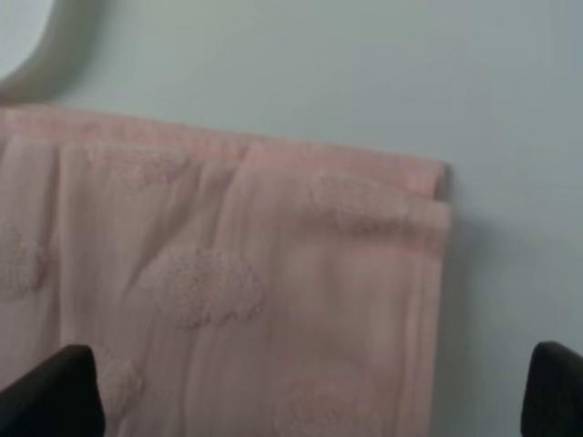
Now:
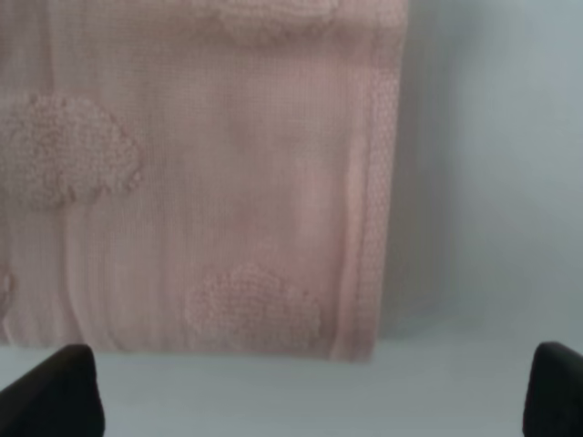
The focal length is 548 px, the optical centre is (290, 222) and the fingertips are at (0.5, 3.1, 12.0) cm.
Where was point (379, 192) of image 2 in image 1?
[428, 335]
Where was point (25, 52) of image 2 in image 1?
[201, 221]
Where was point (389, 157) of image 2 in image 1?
[435, 312]
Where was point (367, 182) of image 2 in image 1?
[420, 328]
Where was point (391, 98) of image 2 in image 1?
[437, 274]
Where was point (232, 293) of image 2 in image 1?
[314, 405]
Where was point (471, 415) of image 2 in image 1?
out of view
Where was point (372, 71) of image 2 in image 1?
[425, 256]
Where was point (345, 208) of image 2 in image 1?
[404, 345]
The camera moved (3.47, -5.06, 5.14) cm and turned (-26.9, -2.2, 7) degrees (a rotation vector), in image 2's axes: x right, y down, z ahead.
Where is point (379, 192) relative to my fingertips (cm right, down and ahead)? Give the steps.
In image 1: (428, 335)
Lens distortion: small
With the camera's turn undone = (428, 335) rotated by (26.9, 2.2, -7) degrees = (451, 53)
Parallax in y = 53 − 192 = -139 px
Pixels from centre = 53 − 222 = -169 px
Depth = (focal length × move down − pixels from centre × move ahead) / parallax = (548 × (-5.06) − (-169) × 5.14) / (-139) = (-2772.88 − (-868.66)) / (-139) = -1904.22 / (-139) = 13.7 cm
Right of the camera = (x − centre x) × depth / focal length = (379 − 290) × 13.7 / 548 = 2.2 cm
Down from the camera = (y − centre y) × depth / focal length = (192 − 222) × 13.7 / 548 = -0.8 cm
From the fingertips = (right, down, depth) − fingertips = (2.2, -0.8, 13.7) − (0.5, 3.1, 12.0) = (1.7, -3.9, 1.7) cm
Would closing now pinch that exact spot? no
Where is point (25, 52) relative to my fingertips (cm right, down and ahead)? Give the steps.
In image 1: (201, 221)
Lens distortion: small
With the camera's turn undone = (201, 221) rotated by (26.9, 2.2, -7) degrees = (197, -44)
Parallax in x = 197 − 25 = 172 px
Pixels from centre = 197 − 290 = -93 px
Depth = (focal length × move right − pixels from centre × move ahead) / parallax = (548 × 3.47 − (-93) × 5.14) / 172 = (1901.56 − (-478.02)) / 172 = 2379.58 / 172 = 13.8 cm
Right of the camera = (x − centre x) × depth / focal length = (25 − 290) × 13.8 / 548 = -6.7 cm
Down from the camera = (y − centre y) × depth / focal length = (52 − 222) × 13.8 / 548 = -4.3 cm
From the fingertips = (right, down, depth) − fingertips = (-6.7, -4.3, 13.8) − (0.5, 3.1, 12.0) = (-7.2, -7.4, 1.8) cm
Would closing now pinch that exact spot? no
